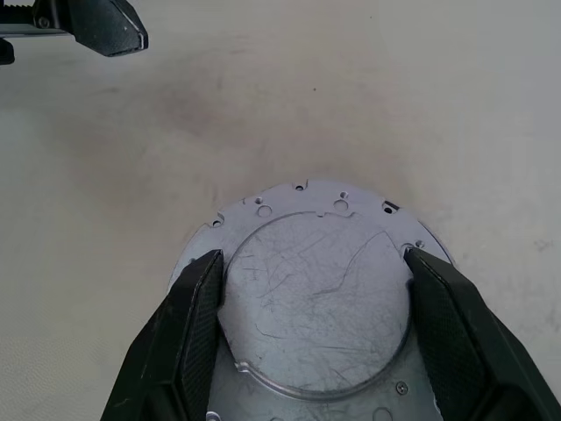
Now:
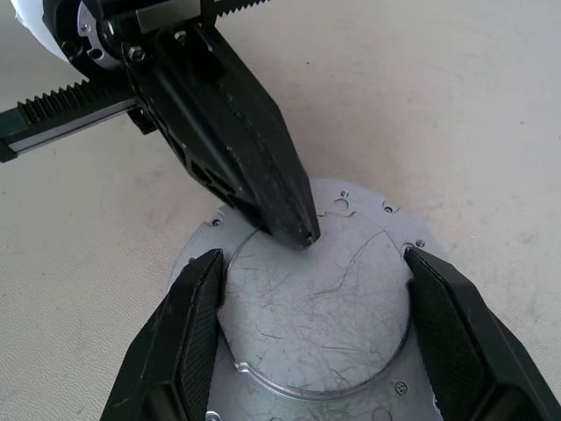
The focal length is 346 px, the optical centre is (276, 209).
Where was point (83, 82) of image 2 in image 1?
moved
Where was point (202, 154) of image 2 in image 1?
moved
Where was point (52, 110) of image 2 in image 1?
moved
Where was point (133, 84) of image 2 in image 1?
moved
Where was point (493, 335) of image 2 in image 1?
on the gripper
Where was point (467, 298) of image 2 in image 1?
on the gripper
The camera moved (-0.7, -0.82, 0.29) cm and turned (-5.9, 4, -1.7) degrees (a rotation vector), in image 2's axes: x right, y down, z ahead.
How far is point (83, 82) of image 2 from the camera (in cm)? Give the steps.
Same point in image 1: it moved, so can't triangulate
Estimated depth ≈ 10.7 cm
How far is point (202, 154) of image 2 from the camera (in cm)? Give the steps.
Same point in image 1: it moved, so can't triangulate
Estimated depth ≈ 9.1 cm
